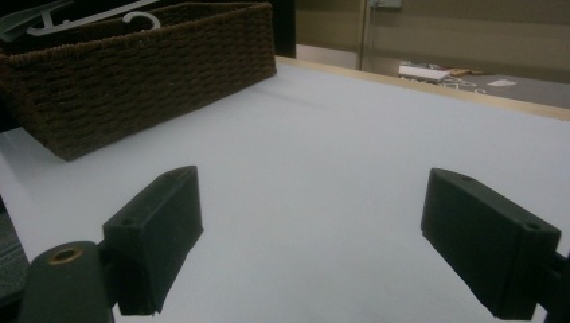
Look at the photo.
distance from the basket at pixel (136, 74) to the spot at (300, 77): 283 mm
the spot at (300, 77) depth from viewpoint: 549 mm
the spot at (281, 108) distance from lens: 444 mm
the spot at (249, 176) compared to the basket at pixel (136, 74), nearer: The spot at (249, 176)
